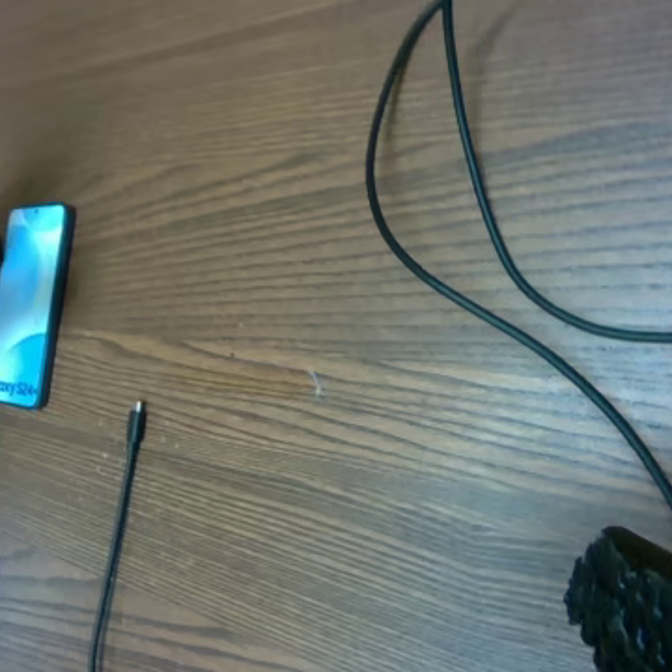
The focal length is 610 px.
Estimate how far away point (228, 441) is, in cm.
36.5
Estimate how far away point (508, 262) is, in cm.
29.5
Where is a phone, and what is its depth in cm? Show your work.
Location: (23, 342)
Opposite edges: (13, 404), (44, 204)
Size in pixels = √((44 - 13)² + (404 - 204)²) = 202 px
Physical size ≈ 15.6 cm
Depth = focal length · physical size / size in pixels = 610 · 15.6 / 202 = 47.1 cm
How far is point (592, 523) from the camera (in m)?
0.263
